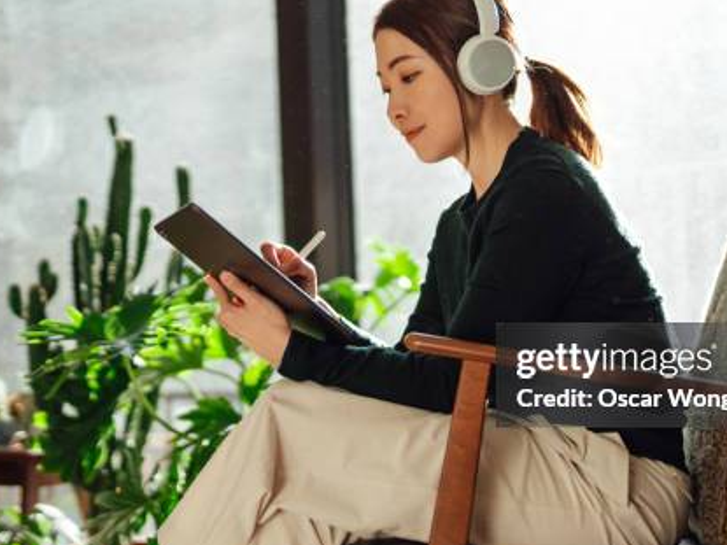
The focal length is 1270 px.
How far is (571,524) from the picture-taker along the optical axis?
1572 millimetres

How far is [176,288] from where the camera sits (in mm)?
2667

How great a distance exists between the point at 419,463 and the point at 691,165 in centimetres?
118

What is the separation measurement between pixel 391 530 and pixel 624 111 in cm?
128

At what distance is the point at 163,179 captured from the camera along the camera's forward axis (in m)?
3.32

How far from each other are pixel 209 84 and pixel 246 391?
41.4 inches

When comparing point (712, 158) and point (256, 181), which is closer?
point (712, 158)

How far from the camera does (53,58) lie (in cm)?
360

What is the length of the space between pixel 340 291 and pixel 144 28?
1181mm

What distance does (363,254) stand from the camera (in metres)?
3.00

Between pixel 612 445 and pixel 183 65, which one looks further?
pixel 183 65

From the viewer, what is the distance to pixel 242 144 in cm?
317

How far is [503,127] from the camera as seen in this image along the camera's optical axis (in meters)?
1.88

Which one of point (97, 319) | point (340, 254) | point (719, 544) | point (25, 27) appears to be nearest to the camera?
point (719, 544)

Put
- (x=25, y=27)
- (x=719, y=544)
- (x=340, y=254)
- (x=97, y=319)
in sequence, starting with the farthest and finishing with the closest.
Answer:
(x=25, y=27) → (x=340, y=254) → (x=97, y=319) → (x=719, y=544)

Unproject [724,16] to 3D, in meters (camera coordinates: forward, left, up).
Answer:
(2.45, -0.70, 0.50)

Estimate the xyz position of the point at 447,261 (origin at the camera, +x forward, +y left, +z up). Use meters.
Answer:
(2.05, -0.14, 0.02)

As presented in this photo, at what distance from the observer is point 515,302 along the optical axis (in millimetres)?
1634

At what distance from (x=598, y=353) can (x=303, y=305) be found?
395 millimetres

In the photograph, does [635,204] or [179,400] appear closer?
[635,204]

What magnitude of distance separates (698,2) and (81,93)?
1779 mm

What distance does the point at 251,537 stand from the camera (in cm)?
160

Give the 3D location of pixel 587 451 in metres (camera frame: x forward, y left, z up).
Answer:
(1.60, -0.28, -0.23)
